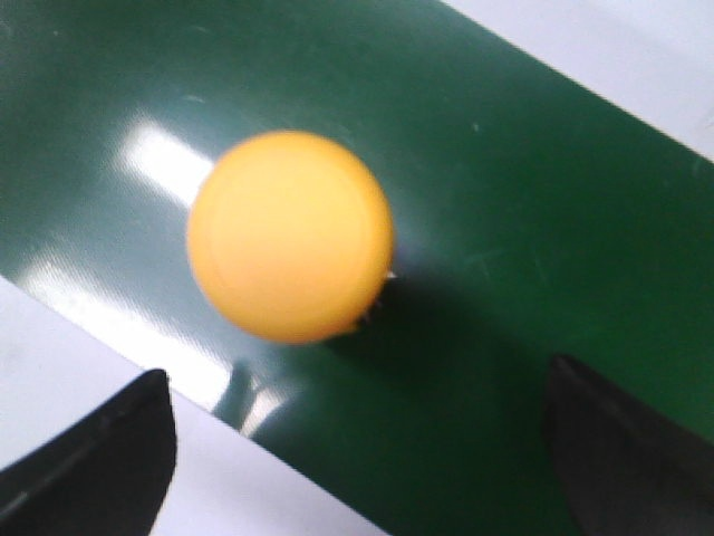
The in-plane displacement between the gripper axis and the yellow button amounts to 0.012 m left and 0.045 m up.
